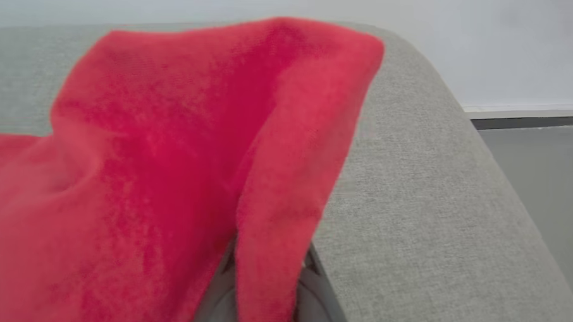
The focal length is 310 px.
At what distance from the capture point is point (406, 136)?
0.822ft

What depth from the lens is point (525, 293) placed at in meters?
0.188

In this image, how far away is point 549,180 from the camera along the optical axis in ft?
2.541

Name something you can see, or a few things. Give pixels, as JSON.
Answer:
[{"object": "garment", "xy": [154, 195]}]

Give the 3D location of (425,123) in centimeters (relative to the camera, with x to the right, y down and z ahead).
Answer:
(11.7, -3.1, 26.8)

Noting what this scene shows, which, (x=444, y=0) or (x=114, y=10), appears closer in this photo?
(x=114, y=10)

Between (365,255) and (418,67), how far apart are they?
22.8cm

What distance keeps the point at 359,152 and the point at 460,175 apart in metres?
0.080

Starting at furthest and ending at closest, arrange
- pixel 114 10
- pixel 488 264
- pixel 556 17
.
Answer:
1. pixel 556 17
2. pixel 114 10
3. pixel 488 264

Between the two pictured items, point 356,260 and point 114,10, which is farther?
point 114,10

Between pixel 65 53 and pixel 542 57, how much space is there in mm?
784

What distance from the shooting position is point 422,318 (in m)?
0.165

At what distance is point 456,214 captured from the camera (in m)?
0.212

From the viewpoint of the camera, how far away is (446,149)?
25.3cm

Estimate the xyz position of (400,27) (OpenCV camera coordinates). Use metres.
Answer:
(0.178, -0.209, 0.508)

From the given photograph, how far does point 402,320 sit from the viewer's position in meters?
0.162

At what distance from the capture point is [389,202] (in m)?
0.206

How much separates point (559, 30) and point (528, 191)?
362mm
